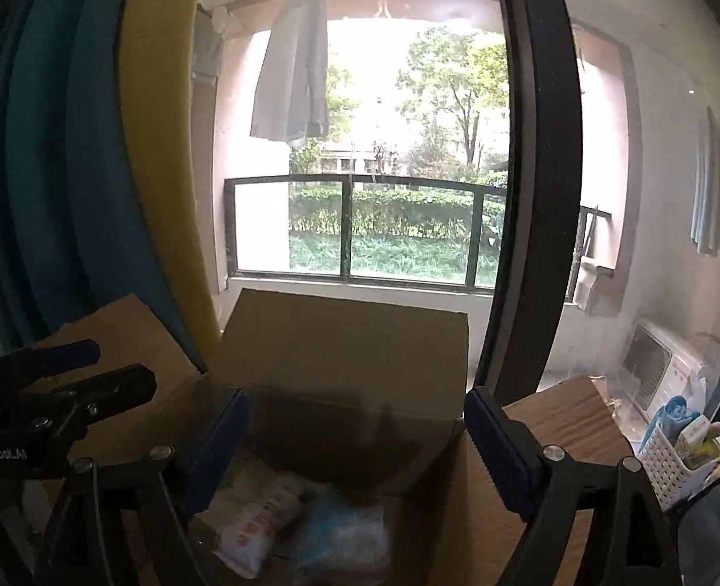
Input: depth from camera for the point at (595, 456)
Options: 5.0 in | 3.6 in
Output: 5.0 in
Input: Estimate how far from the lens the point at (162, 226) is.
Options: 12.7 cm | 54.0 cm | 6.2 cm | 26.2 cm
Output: 26.2 cm
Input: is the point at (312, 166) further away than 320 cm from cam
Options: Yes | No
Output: No
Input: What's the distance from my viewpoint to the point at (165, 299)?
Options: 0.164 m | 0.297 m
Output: 0.297 m
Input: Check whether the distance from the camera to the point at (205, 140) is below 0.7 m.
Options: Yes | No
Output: No
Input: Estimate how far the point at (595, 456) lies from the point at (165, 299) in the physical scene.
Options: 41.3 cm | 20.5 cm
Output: 41.3 cm
